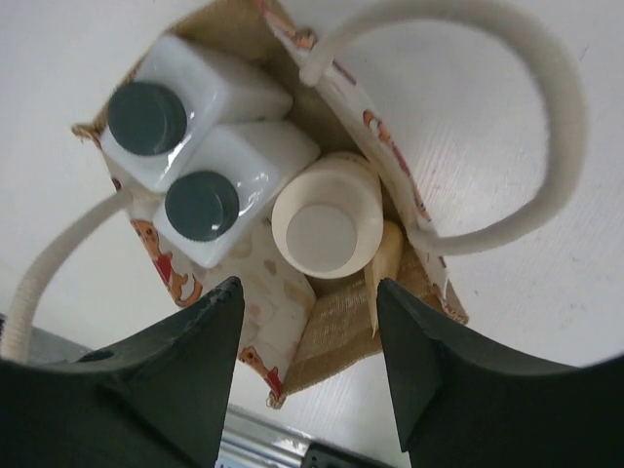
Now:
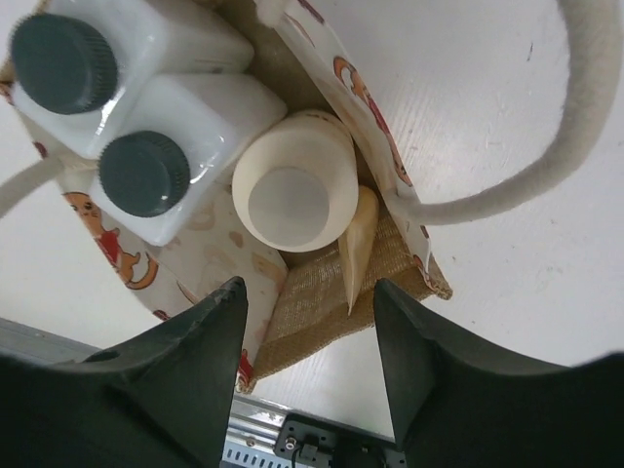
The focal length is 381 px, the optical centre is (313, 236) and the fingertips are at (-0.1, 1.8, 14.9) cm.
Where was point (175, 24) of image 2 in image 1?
[232, 86]
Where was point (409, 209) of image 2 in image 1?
[428, 241]
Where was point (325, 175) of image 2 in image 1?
[353, 209]
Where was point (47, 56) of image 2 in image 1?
[134, 111]
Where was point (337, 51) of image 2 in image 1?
[367, 105]
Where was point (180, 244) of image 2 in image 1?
[221, 269]
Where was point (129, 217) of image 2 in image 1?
[186, 242]
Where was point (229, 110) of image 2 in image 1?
[272, 153]
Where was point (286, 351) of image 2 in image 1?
[313, 370]
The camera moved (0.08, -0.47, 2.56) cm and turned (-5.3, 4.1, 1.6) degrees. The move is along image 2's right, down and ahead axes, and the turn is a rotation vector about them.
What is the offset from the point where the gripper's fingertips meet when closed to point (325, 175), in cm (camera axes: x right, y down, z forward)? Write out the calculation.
Match in image 1: (353, 209)
Lens distortion: small
Corrected for the turn = (353, 209) rotated by (5.3, -4.1, -1.6) degrees = (325, 173)
Disparity in y = 173 − 175 = -2 px, too small to triangulate
Estimated depth ≈ 18.7 cm
Right of the camera = (x − centre x) × depth / focal length = (325 − 313) × 18.7 / 381 = 0.6 cm
Down from the camera = (y − centre y) × depth / focal length = (175 − 236) × 18.7 / 381 = -3.0 cm
From the fingertips = (right, down, depth) − fingertips = (0.6, -3.0, 18.7) − (-0.1, 1.8, 14.9) = (0.7, -4.8, 3.8) cm
Between the fingers? no
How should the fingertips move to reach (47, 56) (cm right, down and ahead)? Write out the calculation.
Match in image 1: (134, 111)
Lens distortion: small
Corrected for the turn = (134, 111) rotated by (5.3, -4.1, -1.6) degrees = (88, 71)
Disparity in x = 88 − 47 = 41 px
Pixels from centre = 88 − 313 = -225 px
Depth = (focal length × move right − pixels from centre × move ahead) / disparity = (381 × 0.08 − (-225) × 2.56) / 41 = (30.48 − (-576)) / 41 = 606.48 / 41 = 14.8 cm
Right of the camera ≈ -10.5 cm
Down from the camera ≈ -7.1 cm
From the fingertips = (right, down, depth) − fingertips = (-10.5, -7.1, 14.8) − (-0.1, 1.8, 14.9) = (-10.4, -8.9, -0.1) cm
Between the fingers? no
